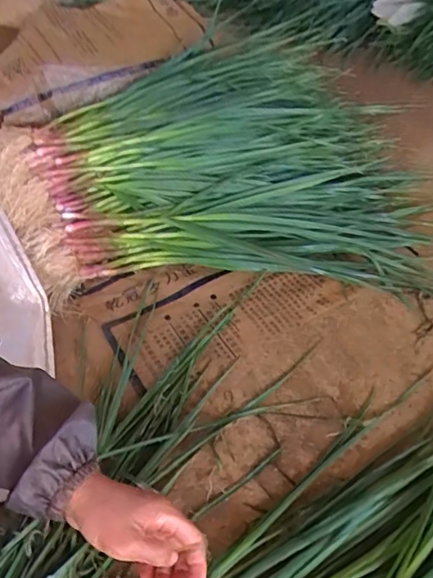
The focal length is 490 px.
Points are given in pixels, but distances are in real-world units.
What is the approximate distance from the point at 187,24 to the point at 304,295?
28.62 inches

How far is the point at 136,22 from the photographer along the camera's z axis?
3.721 ft

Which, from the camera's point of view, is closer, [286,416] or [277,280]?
[286,416]

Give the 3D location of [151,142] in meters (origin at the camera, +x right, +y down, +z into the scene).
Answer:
(-0.110, -0.245, 0.836)

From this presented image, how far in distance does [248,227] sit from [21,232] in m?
0.364

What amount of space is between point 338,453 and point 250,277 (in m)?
0.319

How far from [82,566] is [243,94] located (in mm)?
810

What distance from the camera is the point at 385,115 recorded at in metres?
0.989

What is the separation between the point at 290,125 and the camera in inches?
36.10

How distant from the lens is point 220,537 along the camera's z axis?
521 mm

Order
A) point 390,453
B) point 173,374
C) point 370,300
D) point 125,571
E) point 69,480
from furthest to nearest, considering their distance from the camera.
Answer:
point 370,300 → point 173,374 → point 390,453 → point 125,571 → point 69,480

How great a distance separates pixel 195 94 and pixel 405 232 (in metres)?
0.461

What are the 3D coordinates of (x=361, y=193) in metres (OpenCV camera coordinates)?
(0.261, -0.171, 0.889)

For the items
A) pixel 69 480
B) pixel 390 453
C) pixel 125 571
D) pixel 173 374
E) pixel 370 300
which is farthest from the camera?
pixel 370 300

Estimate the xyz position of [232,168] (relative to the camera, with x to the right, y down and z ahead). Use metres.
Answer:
(0.029, -0.211, 0.871)

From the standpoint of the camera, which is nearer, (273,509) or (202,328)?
(273,509)

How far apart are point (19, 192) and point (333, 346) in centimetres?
54.4

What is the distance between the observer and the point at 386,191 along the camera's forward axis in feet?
2.943

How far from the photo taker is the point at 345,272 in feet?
2.547

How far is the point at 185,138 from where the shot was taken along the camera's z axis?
2.836ft

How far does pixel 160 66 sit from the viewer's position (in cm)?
102.8

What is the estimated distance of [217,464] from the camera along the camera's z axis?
0.578 meters

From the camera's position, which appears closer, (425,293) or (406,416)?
(406,416)
